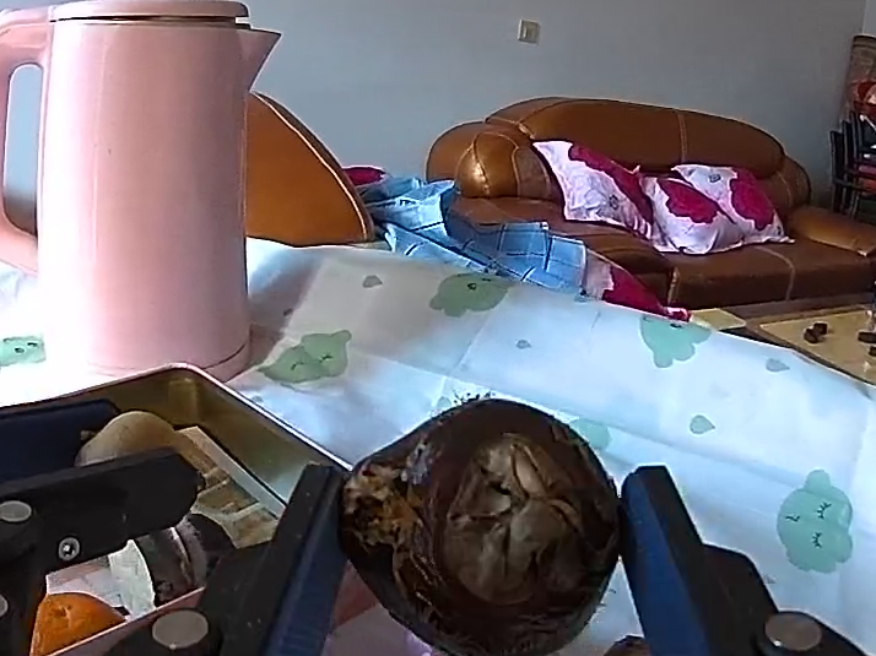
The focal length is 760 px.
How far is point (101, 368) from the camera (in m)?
0.40
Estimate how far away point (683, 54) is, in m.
3.41
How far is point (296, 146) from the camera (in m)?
1.44
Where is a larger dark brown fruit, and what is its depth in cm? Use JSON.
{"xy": [481, 527], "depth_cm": 10.5}
